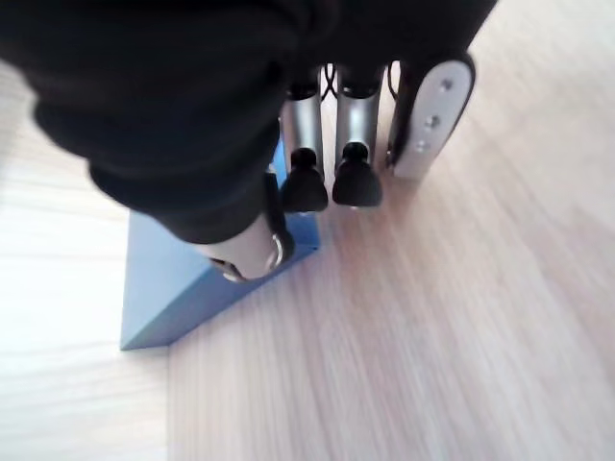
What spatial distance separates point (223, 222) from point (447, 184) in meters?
0.112

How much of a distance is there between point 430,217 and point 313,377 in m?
0.106

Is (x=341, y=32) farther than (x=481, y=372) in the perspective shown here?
No

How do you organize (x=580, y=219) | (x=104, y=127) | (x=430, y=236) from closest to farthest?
(x=104, y=127), (x=580, y=219), (x=430, y=236)

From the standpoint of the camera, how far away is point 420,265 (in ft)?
0.471

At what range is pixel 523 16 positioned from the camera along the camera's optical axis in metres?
0.137

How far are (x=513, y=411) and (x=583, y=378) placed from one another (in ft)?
0.079

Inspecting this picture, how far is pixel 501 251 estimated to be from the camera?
0.394 feet

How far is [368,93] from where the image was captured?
0.123m

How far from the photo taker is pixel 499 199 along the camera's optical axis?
12.5 centimetres

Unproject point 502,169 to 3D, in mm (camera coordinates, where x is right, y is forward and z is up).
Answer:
(87, 127, 32)

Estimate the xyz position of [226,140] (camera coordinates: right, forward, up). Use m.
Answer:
(-0.013, 0.061, 0.021)

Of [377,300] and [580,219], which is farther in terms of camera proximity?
[377,300]

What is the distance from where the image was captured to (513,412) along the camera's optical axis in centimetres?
10.5

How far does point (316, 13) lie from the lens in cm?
6.5

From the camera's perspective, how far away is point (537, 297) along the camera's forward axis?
0.108m

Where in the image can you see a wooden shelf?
[431, 327]

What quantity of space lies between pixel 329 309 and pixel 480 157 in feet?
0.344
